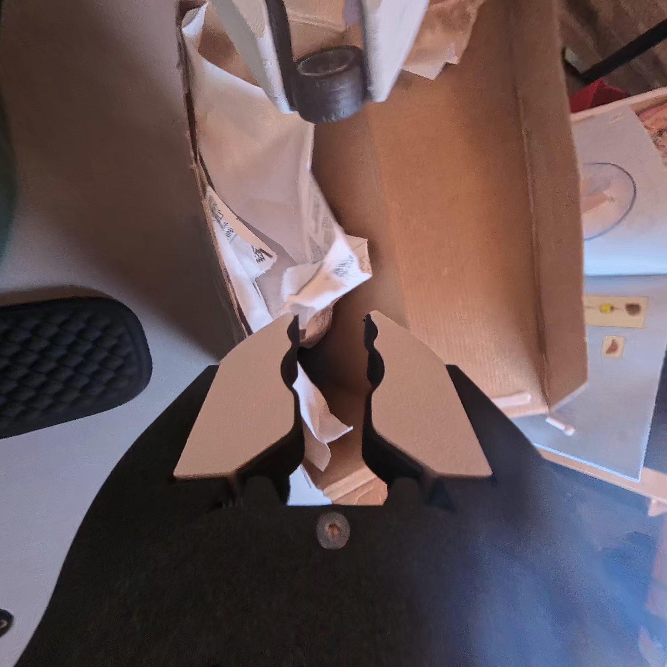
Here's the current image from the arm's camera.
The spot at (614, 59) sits 167.1 cm from the camera.
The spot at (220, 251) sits 14.0 cm from the camera.
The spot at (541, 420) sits 30.3 cm from the camera.
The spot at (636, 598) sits 40.5 cm from the camera.
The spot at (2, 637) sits 29.7 cm from the camera.
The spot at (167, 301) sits 33.8 cm from the camera.
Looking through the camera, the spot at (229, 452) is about 6.6 cm away.
